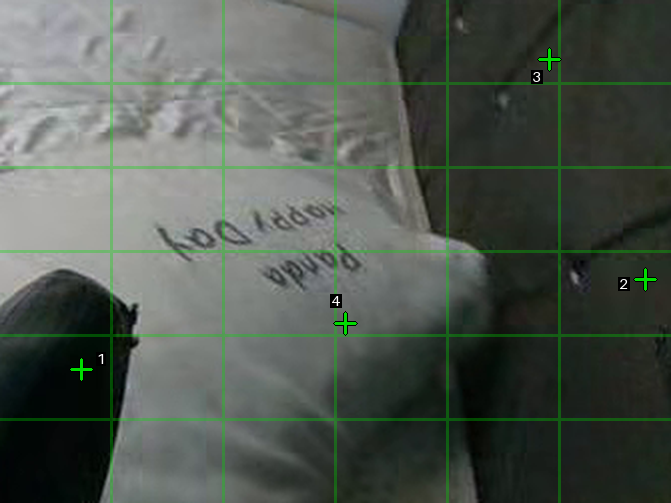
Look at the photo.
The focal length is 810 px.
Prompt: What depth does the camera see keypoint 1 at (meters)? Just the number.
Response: 0.079

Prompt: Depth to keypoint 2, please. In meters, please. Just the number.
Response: 0.444

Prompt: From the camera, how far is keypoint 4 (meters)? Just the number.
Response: 0.483

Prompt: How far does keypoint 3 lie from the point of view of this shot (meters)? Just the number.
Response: 0.659

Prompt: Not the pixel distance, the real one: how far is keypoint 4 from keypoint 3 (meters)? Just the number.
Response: 0.309

